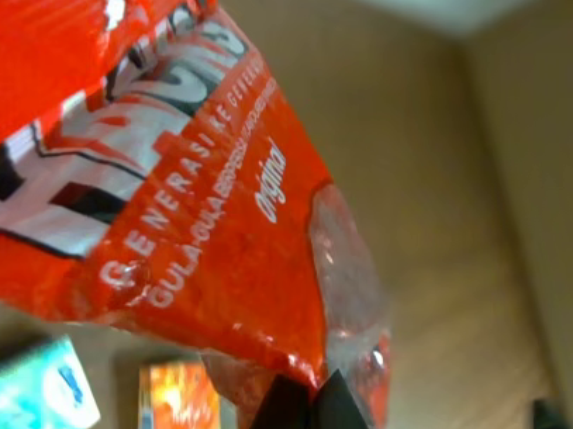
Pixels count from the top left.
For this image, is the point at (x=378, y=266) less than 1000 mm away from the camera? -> Yep.
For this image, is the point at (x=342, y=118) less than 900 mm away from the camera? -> Yep.
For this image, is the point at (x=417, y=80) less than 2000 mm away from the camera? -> Yep.
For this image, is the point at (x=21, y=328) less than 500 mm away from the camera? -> Yep.
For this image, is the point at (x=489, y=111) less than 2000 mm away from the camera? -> Yep.
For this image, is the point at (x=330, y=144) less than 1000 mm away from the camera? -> Yep.
